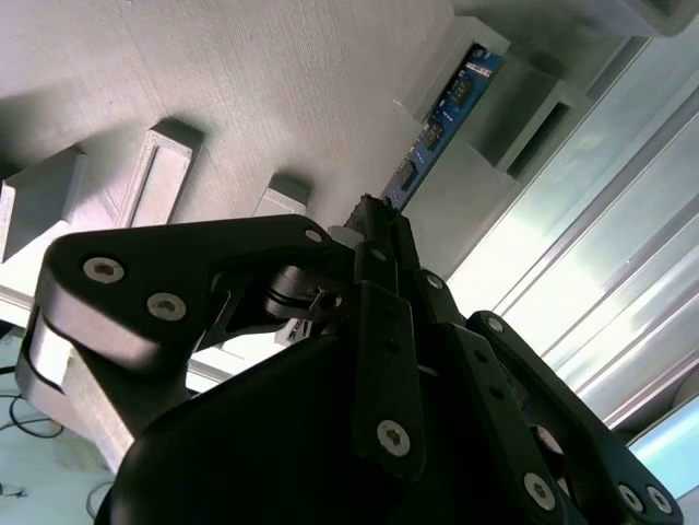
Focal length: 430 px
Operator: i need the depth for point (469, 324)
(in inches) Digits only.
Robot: 4.9
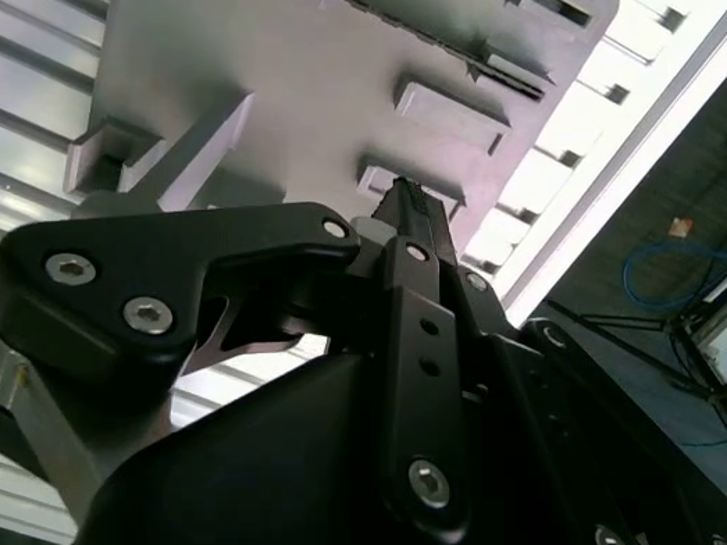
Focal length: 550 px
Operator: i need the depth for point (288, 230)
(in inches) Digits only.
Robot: 4.3
